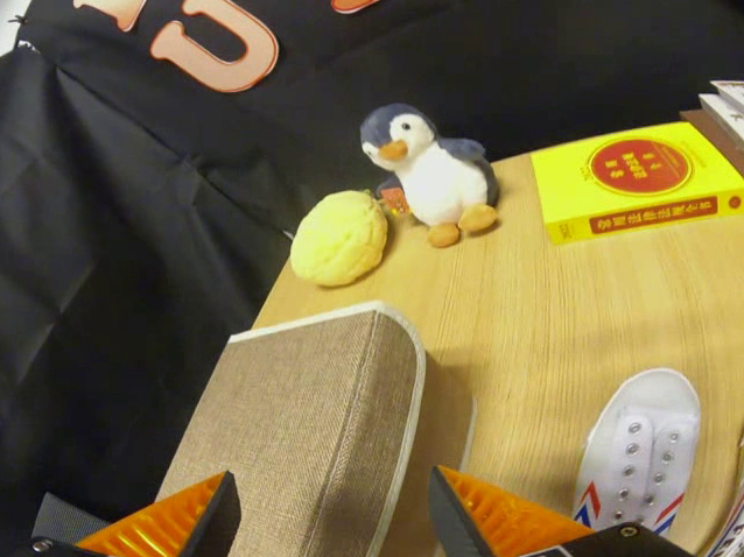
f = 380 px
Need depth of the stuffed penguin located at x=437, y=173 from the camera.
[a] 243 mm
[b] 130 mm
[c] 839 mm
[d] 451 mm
[d]
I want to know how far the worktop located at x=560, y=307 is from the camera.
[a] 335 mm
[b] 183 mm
[a]
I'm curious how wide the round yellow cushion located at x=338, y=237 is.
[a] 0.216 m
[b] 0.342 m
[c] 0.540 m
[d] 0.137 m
[d]
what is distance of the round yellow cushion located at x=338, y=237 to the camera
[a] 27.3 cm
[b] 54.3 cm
[b]
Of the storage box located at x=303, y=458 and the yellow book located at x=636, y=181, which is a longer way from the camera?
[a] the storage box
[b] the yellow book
[b]
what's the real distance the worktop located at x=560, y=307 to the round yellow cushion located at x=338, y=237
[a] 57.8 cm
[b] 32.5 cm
[b]
